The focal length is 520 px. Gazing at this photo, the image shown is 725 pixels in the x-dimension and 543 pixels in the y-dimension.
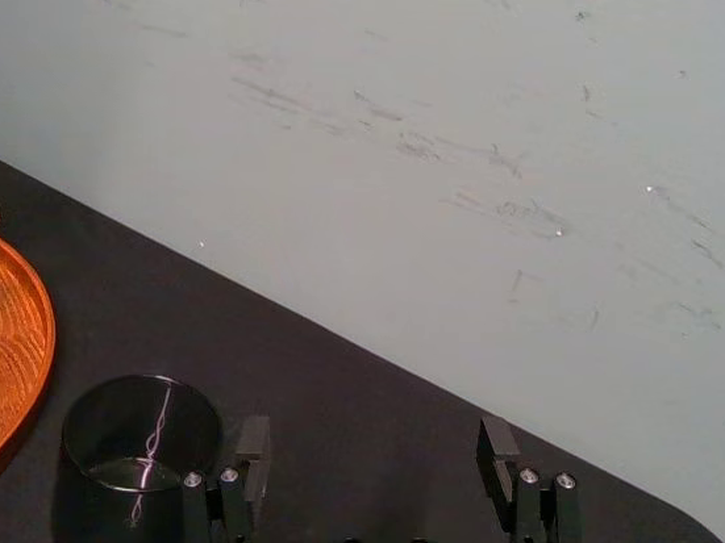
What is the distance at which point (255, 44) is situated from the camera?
1.256 feet

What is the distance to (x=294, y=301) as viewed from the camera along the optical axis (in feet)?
1.477

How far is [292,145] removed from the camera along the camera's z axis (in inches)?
15.80

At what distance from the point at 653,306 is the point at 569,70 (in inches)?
6.84

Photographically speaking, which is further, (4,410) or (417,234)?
(417,234)

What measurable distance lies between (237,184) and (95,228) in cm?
14.1

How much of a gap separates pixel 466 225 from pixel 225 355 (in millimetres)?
199

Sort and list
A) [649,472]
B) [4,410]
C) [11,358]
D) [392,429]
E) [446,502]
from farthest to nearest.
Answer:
[649,472]
[392,429]
[446,502]
[11,358]
[4,410]

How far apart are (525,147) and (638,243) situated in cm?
10.1

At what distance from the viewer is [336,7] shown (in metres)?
0.358

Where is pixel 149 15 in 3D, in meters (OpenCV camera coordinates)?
(-0.166, -0.200, 0.400)

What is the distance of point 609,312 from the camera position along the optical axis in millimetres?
375

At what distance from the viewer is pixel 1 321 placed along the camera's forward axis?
0.315 metres

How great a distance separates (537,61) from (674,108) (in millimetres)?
88

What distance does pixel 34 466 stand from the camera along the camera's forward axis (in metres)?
0.248

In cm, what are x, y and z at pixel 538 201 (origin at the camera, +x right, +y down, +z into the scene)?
(12.3, -4.9, 36.3)

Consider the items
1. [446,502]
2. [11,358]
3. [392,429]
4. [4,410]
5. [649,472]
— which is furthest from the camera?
[649,472]

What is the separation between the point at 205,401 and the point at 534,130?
266mm

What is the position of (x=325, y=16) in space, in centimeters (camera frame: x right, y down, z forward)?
(-2.6, -17.8, 36.2)

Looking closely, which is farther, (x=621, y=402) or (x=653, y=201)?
(x=621, y=402)

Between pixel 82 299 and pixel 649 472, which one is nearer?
pixel 82 299

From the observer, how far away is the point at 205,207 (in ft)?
1.457

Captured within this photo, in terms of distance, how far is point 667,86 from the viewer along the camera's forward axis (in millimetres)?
317
